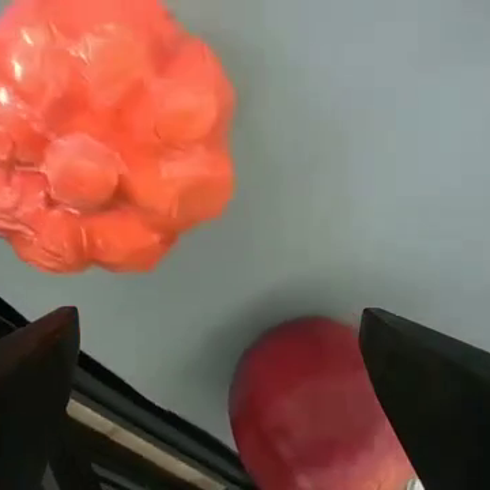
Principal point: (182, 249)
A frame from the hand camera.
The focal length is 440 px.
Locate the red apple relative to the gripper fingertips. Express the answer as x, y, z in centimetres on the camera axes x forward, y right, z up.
4.1, 3.3, -3.3
